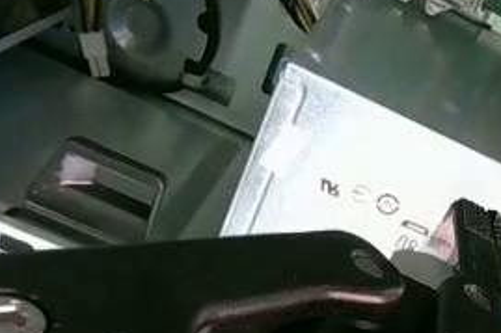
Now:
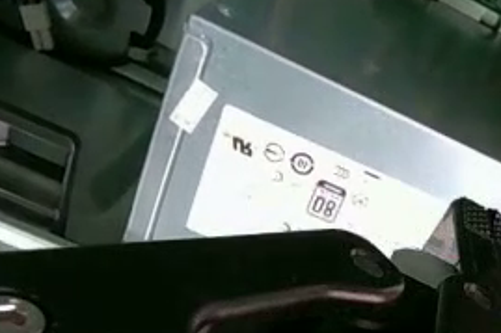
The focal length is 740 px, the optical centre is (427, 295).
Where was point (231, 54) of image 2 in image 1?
[325, 101]
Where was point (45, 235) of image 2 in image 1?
hidden
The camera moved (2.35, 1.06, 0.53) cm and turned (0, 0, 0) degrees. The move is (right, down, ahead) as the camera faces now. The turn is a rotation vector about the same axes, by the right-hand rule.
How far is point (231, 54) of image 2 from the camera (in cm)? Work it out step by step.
Same point in image 1: (325, 101)
Lens distortion: small
Without the rotation = (325, 101) rotated by (0, 0, 0) degrees = (325, 101)
Parallax in x = 325 - 231 = 94 px
Pixels from centre = 325 - 427 = -102 px
Depth = (focal length * move right - pixels from centre * move ahead) / parallax = (740 * 2.35 - (-102) * 0.53) / 94 = (1739 - (-54.06)) / 94 = 1793.06 / 94 = 19.1 cm
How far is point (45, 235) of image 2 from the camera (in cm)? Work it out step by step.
Same point in image 1: hidden, so can't triangulate
Estimated depth ≈ 21.7 cm
